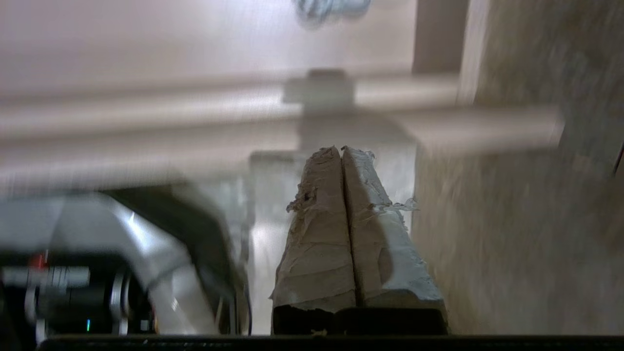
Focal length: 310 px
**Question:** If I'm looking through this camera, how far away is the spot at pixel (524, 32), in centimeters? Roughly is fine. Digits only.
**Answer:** 36

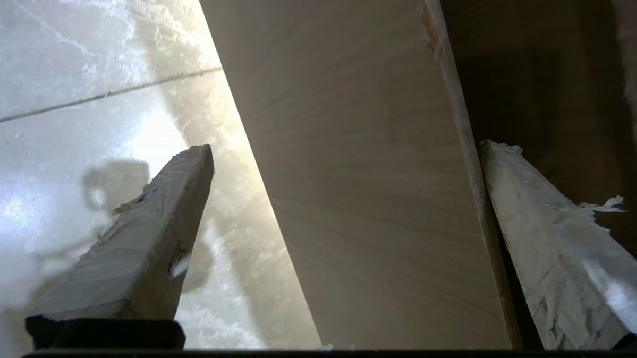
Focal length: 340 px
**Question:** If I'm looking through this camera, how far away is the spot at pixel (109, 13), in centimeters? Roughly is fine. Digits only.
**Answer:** 44

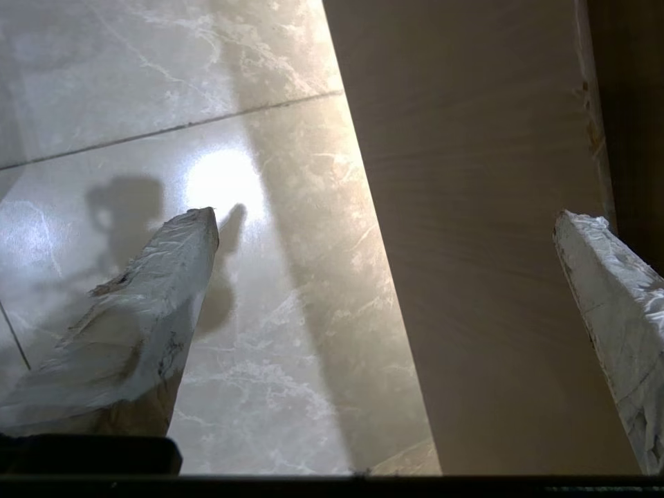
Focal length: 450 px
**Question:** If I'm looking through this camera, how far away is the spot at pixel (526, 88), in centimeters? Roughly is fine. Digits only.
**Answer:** 21

